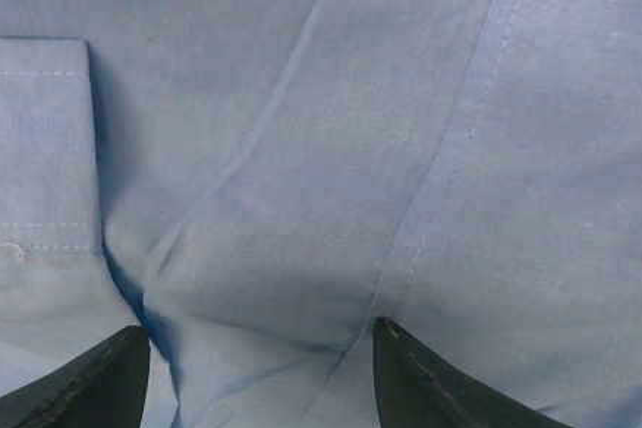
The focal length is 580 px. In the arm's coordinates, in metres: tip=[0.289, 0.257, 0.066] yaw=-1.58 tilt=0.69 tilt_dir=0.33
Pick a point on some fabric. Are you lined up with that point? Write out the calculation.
Fabric: at (455, 122)
Where the gripper would land if it went straight down: (279, 315)
Gap right in the picture ≈ 0.047 m
Gap up in the picture ≈ 0.053 m
Picture right, in the arm's axes = (cos(yaw), sin(yaw)) = (cos(-1.58), sin(-1.58)) = (-0.009, -1.000)
Picture up, in the arm's axes = (-sin(yaw), cos(yaw)) = (1.000, -0.009)
Move = gap right × picture right + gap up × picture up = 0.047 × (-0.009, -1.000) + 0.053 × (1.000, -0.009) = (0.053, -0.047) m
New position = tip + move = (0.289, 0.257) + (0.053, -0.047) = (0.342, 0.210) m
Length of the move = √(0.053² + (-0.047)²) = 0.071 m
Lined up (within 0.02 m)? 0.071 ≥ 0.02, so no
